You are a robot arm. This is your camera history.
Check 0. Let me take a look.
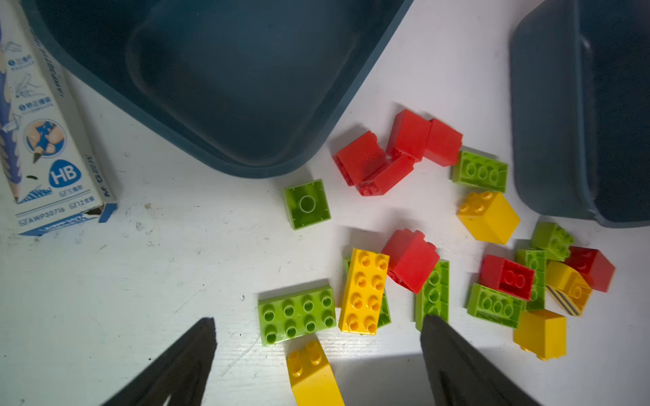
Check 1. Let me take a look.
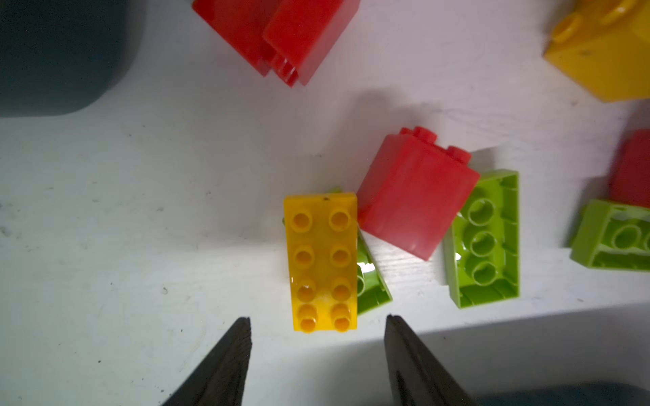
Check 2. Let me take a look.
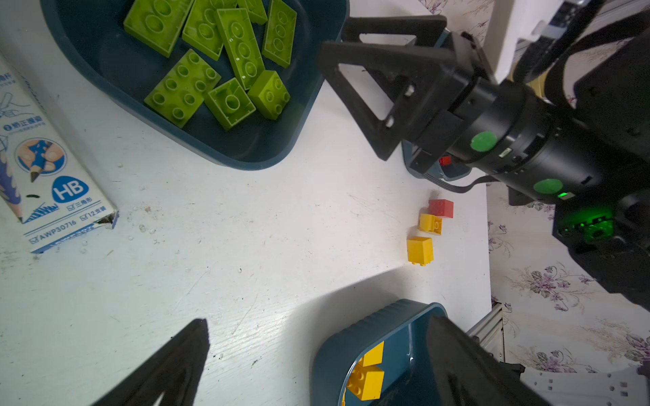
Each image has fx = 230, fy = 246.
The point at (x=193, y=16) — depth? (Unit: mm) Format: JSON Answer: {"result_mm": 207}
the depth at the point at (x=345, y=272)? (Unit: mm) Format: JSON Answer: {"result_mm": 326}
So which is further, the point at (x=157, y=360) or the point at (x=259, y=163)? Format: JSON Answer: {"result": "point at (x=259, y=163)"}
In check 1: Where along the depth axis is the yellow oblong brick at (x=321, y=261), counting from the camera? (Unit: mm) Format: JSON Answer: {"result_mm": 103}
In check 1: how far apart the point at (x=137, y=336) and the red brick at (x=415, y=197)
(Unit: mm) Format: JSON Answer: {"result_mm": 186}
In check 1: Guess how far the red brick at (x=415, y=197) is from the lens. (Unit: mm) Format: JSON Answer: {"result_mm": 88}
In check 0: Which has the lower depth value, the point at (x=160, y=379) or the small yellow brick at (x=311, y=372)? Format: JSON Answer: {"result": "point at (x=160, y=379)"}
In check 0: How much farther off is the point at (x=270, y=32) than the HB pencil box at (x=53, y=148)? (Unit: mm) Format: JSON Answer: {"result_mm": 46}
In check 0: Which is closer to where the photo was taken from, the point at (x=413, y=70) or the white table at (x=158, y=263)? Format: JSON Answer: {"result": "white table at (x=158, y=263)"}
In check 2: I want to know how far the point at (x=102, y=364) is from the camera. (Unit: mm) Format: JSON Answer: {"result_mm": 174}
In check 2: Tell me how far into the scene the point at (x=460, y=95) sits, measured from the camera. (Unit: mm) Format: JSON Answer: {"result_mm": 126}
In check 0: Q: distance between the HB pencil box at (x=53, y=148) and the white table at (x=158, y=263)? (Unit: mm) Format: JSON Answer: {"result_mm": 94}
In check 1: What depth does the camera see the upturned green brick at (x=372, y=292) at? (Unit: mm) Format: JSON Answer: {"result_mm": 125}
